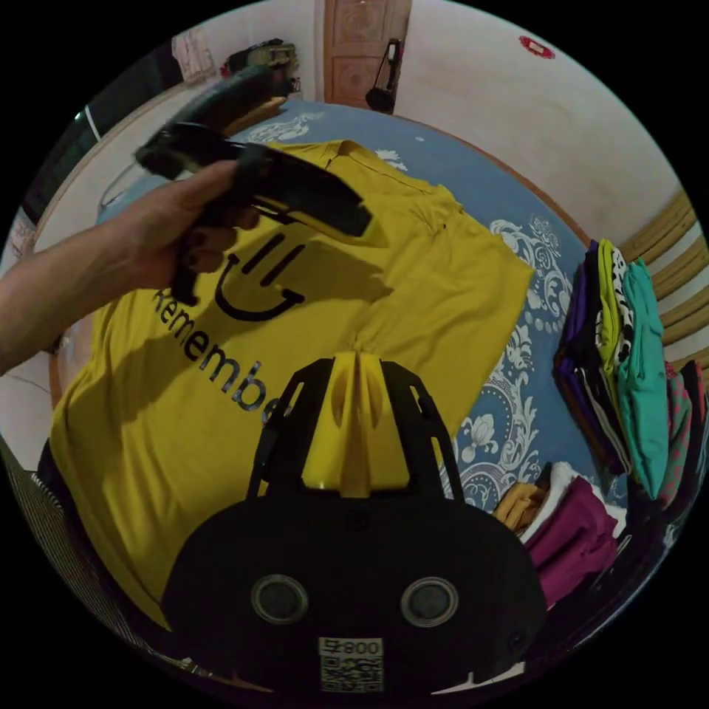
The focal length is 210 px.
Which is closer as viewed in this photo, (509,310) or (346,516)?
(346,516)

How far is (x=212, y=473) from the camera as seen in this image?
0.619ft

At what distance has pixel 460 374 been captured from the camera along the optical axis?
0.229 meters

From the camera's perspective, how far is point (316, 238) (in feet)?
0.866

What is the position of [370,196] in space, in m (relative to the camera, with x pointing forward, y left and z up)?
(0.292, -0.024, 0.288)

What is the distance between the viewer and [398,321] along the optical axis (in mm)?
241

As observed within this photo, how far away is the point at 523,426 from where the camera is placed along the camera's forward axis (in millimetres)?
229

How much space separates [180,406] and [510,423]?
1.423 ft

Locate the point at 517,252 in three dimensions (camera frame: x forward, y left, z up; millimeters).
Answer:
(294, -308, 211)

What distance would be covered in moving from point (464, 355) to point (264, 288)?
26.7 cm

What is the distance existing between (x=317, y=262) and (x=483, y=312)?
235mm

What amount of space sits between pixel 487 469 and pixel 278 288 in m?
0.357

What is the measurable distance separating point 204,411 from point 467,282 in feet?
1.263

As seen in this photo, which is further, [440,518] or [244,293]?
[244,293]

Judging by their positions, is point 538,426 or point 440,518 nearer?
point 440,518

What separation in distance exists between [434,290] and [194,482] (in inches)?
15.35

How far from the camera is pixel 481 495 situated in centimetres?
20.9

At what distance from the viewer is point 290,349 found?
0.755 feet

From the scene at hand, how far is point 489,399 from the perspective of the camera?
233 mm

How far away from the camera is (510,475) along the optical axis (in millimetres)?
214

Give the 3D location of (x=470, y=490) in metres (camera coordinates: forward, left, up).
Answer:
(0.209, -0.142, -0.159)
